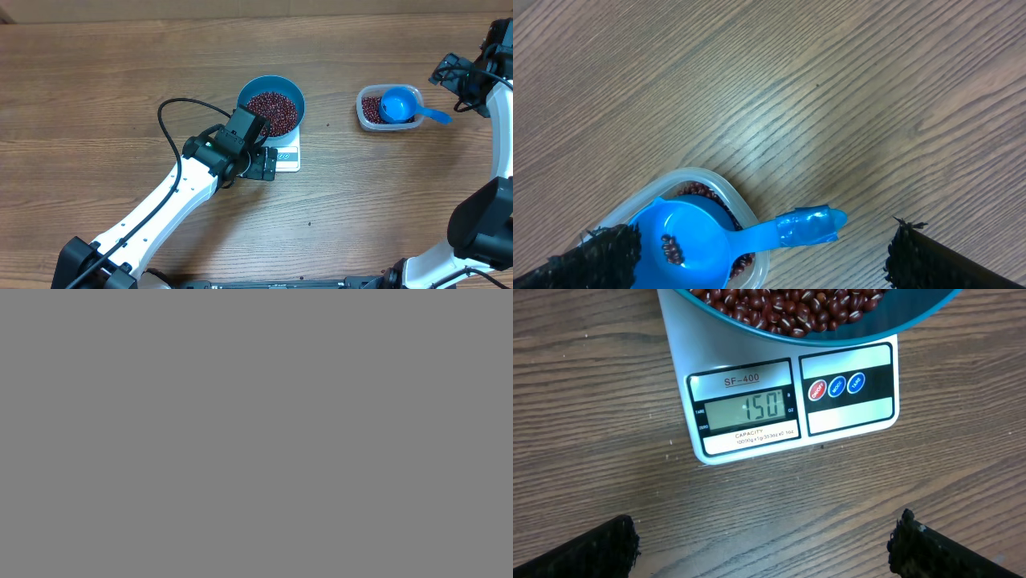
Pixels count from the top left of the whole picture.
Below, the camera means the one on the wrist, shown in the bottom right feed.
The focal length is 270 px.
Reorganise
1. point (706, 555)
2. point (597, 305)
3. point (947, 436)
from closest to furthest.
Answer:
point (597, 305) < point (706, 555) < point (947, 436)

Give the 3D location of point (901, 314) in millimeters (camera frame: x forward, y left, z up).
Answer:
(115, -56, 51)

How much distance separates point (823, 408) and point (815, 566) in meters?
0.13

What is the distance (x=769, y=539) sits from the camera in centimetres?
21.5

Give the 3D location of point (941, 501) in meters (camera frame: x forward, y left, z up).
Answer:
(0.237, -0.151, -0.060)

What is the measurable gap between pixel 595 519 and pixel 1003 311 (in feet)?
1.18

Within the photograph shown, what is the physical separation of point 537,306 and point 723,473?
0.528 ft

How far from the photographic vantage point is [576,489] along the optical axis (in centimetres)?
18.8

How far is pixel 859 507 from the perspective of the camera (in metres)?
0.23

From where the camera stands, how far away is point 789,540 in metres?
0.22

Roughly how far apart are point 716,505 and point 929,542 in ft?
0.51

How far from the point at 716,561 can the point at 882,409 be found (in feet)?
0.56

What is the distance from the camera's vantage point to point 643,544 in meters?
0.20

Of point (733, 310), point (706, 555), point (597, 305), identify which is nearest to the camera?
point (733, 310)

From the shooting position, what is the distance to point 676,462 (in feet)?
0.65

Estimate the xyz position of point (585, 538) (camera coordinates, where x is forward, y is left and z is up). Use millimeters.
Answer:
(74, 51, -29)

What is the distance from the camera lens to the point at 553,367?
17.8 cm

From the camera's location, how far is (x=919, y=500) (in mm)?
233

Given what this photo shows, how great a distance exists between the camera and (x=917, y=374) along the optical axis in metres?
0.22

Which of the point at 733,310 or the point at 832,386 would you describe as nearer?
the point at 733,310

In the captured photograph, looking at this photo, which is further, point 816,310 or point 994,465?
point 994,465

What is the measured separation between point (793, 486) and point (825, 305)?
0.427 ft

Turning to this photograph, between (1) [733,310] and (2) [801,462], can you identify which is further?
(2) [801,462]
